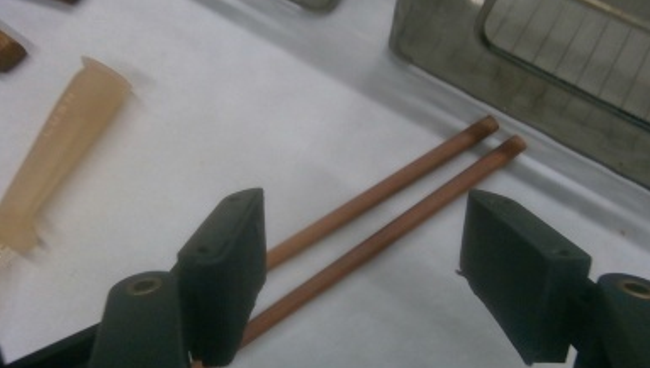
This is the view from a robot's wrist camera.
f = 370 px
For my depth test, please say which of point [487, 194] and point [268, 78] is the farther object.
point [268, 78]

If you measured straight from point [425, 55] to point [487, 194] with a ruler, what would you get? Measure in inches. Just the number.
3.3

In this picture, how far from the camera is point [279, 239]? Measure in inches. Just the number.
5.7

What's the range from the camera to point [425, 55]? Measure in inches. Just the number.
6.1

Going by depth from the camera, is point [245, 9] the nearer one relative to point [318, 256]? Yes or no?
No

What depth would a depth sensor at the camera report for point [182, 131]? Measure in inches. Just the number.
6.3

